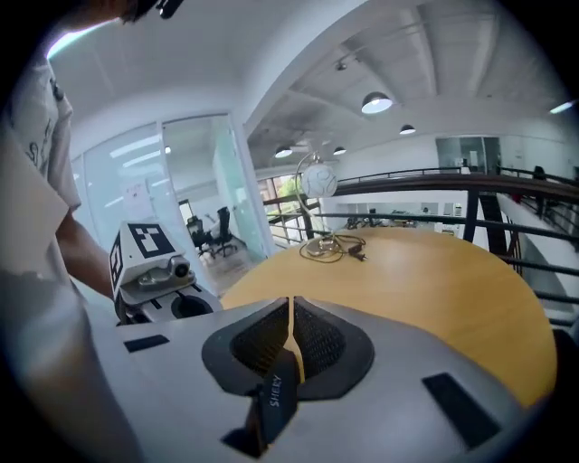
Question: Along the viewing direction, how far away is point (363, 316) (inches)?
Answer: 2.5 inches

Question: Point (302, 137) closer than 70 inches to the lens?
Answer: No

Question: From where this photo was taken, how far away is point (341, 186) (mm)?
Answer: 997 millimeters

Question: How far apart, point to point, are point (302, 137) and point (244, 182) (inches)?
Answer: 133.2 inches

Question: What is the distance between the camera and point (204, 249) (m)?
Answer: 2.891 meters

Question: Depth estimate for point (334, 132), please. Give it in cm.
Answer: 401.9 centimeters

